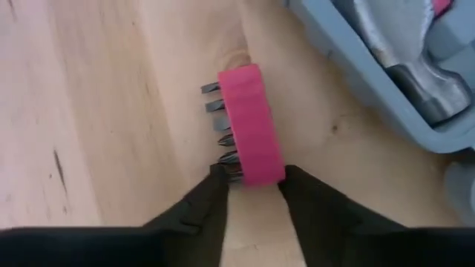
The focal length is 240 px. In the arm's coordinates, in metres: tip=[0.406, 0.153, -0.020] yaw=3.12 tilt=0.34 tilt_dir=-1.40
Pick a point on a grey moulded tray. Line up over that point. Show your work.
Grey moulded tray: at (332, 36)
Spot straight below the gripper: (261, 177)
Offset right in the picture ≈ 0.024 m
Offset up in the picture ≈ 0.053 m
Picture right, in the arm's axes = (cos(yaw), sin(yaw)) = (cos(3.12), sin(3.12)) = (-1.000, 0.022)
Picture up, in the arm's axes = (-sin(yaw), cos(yaw)) = (-0.022, -1.000)
Move = offset right × picture right + offset up × picture up = 0.024 × (-1.000, 0.022) + 0.053 × (-0.022, -1.000) = (-0.025, -0.052) m
New position = tip + move = (0.406, 0.153) + (-0.025, -0.052) = (0.381, 0.101) m
Distance to move = √((-0.025)² + (-0.052)²) = 0.058 m
Already lined up (within 0.02 m)? 0.058 ≥ 0.02, so no
